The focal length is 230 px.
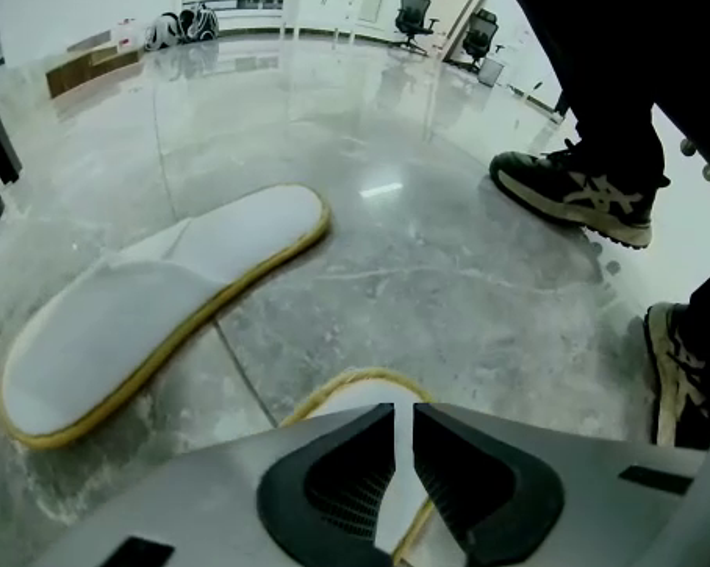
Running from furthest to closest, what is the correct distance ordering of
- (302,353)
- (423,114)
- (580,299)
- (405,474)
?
1. (423,114)
2. (580,299)
3. (302,353)
4. (405,474)

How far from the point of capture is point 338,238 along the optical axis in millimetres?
185

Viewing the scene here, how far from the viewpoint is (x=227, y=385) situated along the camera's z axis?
0.12m

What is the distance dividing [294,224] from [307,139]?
182 mm

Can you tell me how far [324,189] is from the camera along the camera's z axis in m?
0.22

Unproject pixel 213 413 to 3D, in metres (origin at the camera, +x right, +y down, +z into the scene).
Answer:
(-0.075, 0.065, 0.107)

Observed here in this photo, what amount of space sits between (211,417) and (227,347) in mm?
39

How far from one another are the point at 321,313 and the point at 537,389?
0.16 meters

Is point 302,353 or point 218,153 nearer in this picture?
point 302,353

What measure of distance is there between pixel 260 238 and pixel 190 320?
7.0 centimetres

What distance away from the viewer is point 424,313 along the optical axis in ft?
0.51

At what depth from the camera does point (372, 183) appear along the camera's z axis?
23.9 centimetres

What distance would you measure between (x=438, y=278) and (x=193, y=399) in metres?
0.18

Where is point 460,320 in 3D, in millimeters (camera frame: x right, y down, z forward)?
(74, 27, 153)

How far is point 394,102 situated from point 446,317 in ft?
1.85

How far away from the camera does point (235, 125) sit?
29.4cm

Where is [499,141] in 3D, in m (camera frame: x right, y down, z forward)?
(0.345, -0.362, 0.463)

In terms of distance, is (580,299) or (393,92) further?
(393,92)

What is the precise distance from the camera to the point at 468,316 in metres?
0.16

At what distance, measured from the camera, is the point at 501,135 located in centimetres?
51.1

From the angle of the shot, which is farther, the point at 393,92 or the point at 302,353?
the point at 393,92

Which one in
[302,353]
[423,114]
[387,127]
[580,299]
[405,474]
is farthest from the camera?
[423,114]

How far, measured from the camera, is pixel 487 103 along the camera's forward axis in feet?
2.87
